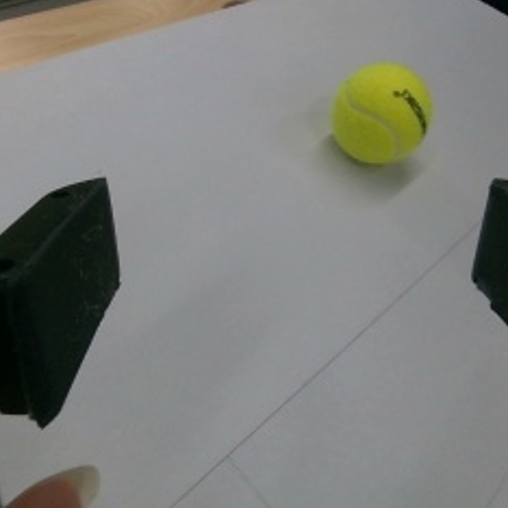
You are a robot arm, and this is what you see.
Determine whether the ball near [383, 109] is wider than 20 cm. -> Nope
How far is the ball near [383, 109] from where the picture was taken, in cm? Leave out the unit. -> 29.0
